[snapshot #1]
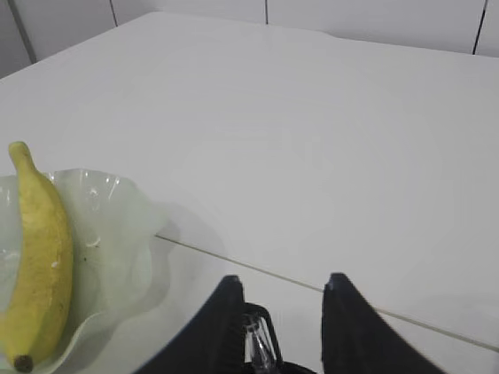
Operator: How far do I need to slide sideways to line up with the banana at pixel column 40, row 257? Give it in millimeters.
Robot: Left 191 millimetres.
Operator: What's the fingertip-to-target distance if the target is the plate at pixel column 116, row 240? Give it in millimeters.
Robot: Around 312 millimetres.
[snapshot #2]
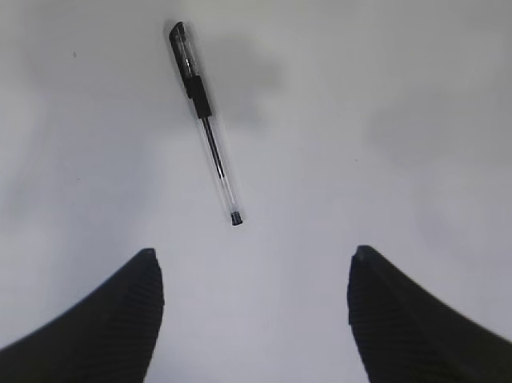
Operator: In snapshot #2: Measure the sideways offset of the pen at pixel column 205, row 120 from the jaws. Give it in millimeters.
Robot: Left 32 millimetres.
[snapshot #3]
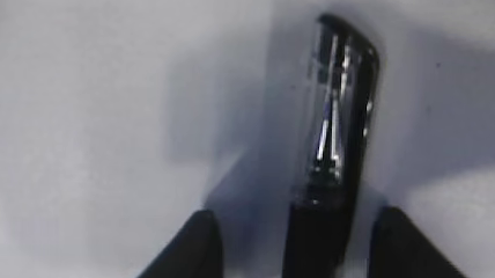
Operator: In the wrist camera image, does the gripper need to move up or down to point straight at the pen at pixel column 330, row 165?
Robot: Up.
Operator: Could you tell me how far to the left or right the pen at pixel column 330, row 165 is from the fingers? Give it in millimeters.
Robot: Right 7 millimetres.
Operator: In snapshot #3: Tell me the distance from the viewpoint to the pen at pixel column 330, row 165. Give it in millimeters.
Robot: Around 110 millimetres.
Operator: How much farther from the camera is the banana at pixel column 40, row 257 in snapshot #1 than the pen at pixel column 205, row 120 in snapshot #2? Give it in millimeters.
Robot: 69 millimetres.
